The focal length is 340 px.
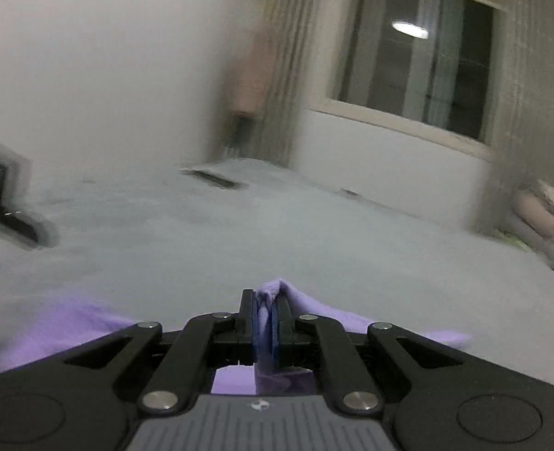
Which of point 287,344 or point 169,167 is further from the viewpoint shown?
point 169,167

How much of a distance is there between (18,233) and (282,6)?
2627mm

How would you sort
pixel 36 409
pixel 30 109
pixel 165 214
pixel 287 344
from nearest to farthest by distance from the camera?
1. pixel 36 409
2. pixel 287 344
3. pixel 165 214
4. pixel 30 109

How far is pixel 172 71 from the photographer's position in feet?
5.905

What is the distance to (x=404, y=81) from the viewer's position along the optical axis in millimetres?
2422

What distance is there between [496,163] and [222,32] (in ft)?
7.153

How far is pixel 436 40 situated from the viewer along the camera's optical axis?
2.275 meters

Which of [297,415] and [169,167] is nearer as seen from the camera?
[297,415]

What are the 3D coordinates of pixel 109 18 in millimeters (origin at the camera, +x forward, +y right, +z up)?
(1217, -757, 953)

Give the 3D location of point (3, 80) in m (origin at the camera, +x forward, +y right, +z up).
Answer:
(0.861, -0.988, 0.525)

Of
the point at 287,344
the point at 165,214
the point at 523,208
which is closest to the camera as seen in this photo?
the point at 287,344

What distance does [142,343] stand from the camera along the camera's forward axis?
78mm

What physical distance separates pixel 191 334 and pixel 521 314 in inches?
27.30

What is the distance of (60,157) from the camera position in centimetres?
124.1

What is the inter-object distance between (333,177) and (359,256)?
1.958 metres

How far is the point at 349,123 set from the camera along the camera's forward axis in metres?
2.469

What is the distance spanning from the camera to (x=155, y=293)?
0.355m

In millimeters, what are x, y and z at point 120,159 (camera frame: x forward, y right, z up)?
(1627, -813, 341)

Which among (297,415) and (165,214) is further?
(165,214)

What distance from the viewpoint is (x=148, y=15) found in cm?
143.4

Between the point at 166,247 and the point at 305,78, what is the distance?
219.8 cm

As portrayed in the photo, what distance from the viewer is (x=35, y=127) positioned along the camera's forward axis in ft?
3.517

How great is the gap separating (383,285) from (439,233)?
2.300ft
